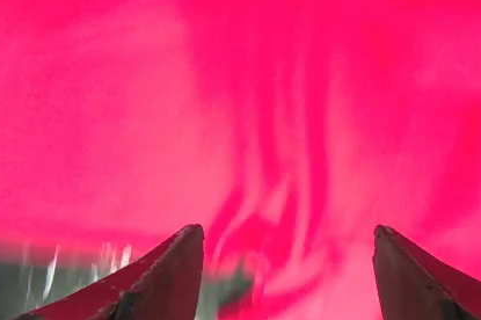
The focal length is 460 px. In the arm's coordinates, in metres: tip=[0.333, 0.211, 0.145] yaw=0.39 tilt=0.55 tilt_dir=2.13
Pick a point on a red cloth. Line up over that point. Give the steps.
Red cloth: pixel (300, 71)
Where the gripper would land: (309, 142)
Offset right in the picture ≈ -0.006 m
Offset up in the picture ≈ 0.041 m
Picture right, in the arm's axes = (cos(yaw), sin(yaw)) = (cos(0.39), sin(0.39)) = (0.925, 0.380)
Picture up, in the arm's axes = (-sin(yaw), cos(yaw)) = (-0.380, 0.925)
Move = offset right * picture right + offset up * picture up = -0.006 * (0.925, 0.380) + 0.041 * (-0.380, 0.925) = (-0.021, 0.036) m
Goal = tip + move = (0.333, 0.211) + (-0.021, 0.036) = (0.312, 0.247) m
Length of the move = sqrt((-0.021)^2 + 0.036^2) = 0.042 m
Lined up to begin with (within 0.02 m)? 0.042 >= 0.02, so no
